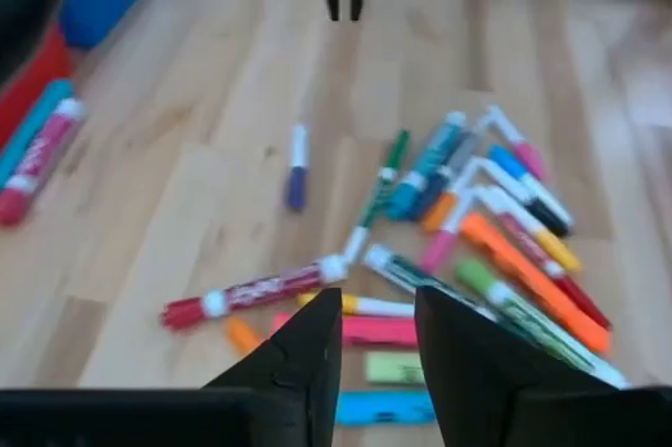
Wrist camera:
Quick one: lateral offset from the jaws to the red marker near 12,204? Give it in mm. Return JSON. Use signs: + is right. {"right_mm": -250}
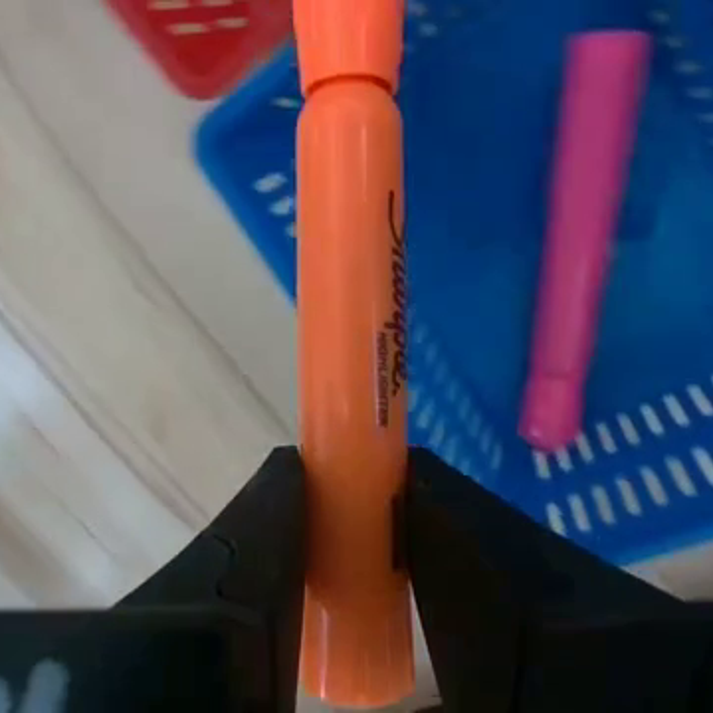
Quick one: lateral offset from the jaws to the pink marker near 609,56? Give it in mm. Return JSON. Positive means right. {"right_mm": 66}
